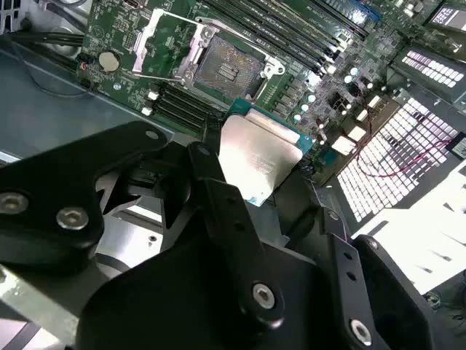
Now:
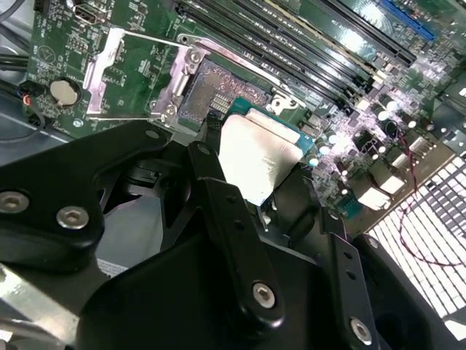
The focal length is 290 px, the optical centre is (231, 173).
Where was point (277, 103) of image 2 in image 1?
[268, 69]
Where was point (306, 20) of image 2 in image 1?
[287, 5]
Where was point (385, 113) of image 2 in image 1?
[349, 77]
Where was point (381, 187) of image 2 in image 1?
[349, 135]
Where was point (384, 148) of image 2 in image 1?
[350, 105]
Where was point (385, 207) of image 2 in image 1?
[352, 152]
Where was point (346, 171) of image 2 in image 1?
[322, 125]
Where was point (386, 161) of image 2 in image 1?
[354, 117]
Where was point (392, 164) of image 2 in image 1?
[357, 118]
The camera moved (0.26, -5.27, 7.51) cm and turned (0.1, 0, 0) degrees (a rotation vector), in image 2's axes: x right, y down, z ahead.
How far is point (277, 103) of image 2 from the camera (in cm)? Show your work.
In image 1: (268, 69)
Lens distortion: small
Corrected for the turn = (268, 69) rotated by (-0.1, 0, 0) degrees = (268, 70)
Parallax in y = 70 − 103 = -33 px
Pixels from centre = 70 − 173 = -103 px
Depth = (focal length × move down − pixels from centre × move ahead) ÷ parallax = (290 × (-5.27) − (-103) × 7.51) ÷ (-33) = (-1528.3 − (-773.53)) ÷ (-33) = -754.77 ÷ (-33) = 22.9 cm
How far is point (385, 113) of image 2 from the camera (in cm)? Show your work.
In image 1: (349, 77)
Lens distortion: small
Corrected for the turn = (349, 77) rotated by (-0.1, 0, 0) degrees = (349, 78)
Parallax in x = 349 − 385 = -36 px
Pixels from centre = 349 − 231 = 118 px
Depth = (focal length × move right − pixels from centre × move ahead) ÷ parallax = (290 × 0.26 − 118 × 7.51) ÷ (-36) = (75.4 − 886.18) ÷ (-36) = -810.78 ÷ (-36) = 22.5 cm
